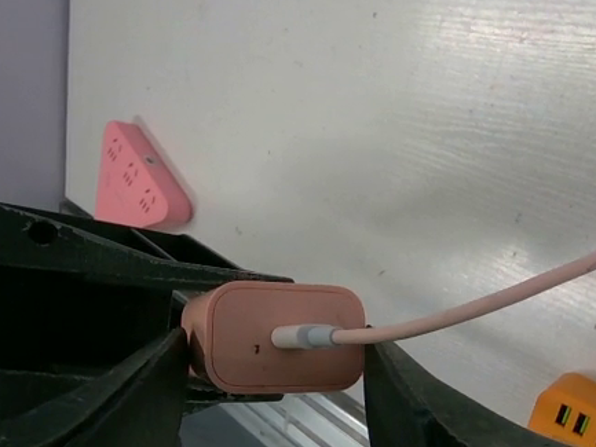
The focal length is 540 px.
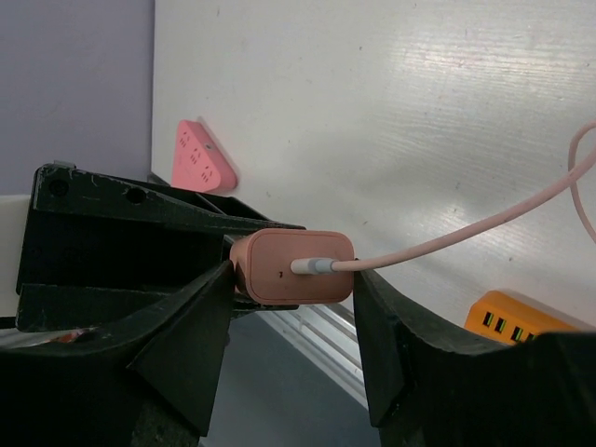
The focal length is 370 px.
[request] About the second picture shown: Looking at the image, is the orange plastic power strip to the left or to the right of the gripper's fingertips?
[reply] Right.
